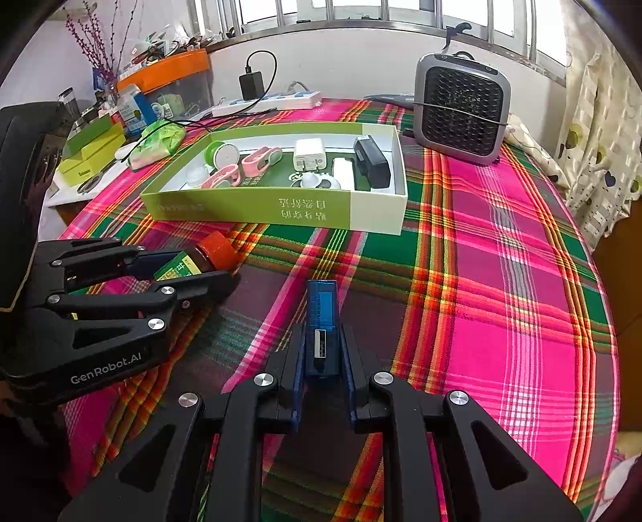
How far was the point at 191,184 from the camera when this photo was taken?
229mm

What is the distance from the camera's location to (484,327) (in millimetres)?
120

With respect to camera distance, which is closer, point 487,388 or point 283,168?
point 487,388

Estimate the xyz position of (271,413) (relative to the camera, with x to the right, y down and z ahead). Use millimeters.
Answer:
(-15, 45, 67)

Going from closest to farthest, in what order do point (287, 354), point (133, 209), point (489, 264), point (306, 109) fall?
1. point (287, 354)
2. point (489, 264)
3. point (133, 209)
4. point (306, 109)

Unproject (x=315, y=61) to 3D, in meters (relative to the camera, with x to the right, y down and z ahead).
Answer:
(-0.009, -0.553, 0.481)

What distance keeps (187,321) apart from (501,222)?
265 mm

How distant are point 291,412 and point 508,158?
42.1 centimetres

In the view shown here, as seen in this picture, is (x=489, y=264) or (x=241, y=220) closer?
(x=489, y=264)

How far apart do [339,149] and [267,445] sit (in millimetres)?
283

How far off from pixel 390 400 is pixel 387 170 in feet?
0.598

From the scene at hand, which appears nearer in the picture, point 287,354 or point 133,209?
point 287,354

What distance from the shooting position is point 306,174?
180 mm

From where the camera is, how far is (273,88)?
1.852 feet

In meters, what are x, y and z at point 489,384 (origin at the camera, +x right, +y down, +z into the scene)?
(0.092, 0.062, 0.100)

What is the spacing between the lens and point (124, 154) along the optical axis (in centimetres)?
41.6

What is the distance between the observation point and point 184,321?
0.461 ft

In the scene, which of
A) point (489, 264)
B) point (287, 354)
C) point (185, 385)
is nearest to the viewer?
point (287, 354)

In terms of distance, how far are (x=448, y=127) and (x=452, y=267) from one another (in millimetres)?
187

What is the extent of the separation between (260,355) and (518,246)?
0.209 m

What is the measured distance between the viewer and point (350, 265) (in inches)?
6.24

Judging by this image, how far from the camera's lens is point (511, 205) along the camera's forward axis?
0.191 m

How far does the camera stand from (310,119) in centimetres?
36.4
